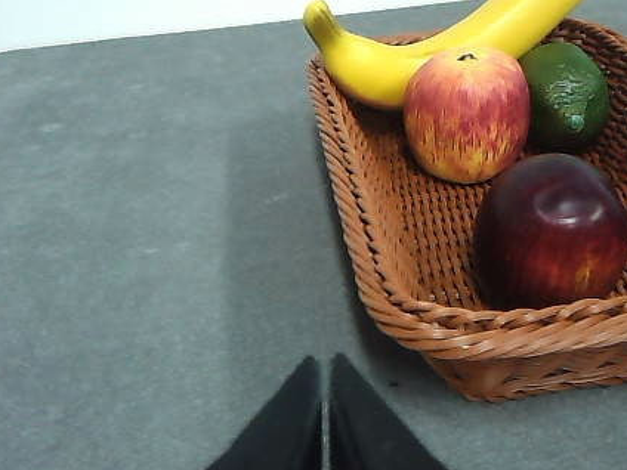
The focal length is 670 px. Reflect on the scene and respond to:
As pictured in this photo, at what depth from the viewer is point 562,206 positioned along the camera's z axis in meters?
0.26

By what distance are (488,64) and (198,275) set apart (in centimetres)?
18.7

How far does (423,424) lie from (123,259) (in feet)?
0.62

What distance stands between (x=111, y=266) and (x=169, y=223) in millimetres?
45

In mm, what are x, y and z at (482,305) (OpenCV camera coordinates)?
(75, 31, 298)

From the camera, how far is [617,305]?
0.21m

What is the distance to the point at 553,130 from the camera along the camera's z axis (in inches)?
14.64

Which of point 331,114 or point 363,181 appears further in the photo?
point 331,114

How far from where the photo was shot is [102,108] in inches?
21.26

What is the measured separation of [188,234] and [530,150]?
0.672ft

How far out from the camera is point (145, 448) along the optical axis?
26.0 centimetres

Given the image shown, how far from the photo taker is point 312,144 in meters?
0.46

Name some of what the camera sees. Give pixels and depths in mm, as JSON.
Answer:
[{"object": "wicker basket", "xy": [581, 331], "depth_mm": 208}, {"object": "plum", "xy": [555, 229], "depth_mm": 256}]

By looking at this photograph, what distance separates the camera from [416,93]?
36.0 centimetres

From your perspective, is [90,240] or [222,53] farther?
[222,53]

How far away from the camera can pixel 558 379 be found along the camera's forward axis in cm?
24.9

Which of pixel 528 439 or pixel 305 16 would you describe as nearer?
pixel 528 439

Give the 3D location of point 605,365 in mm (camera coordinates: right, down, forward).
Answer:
(107, 48, 247)
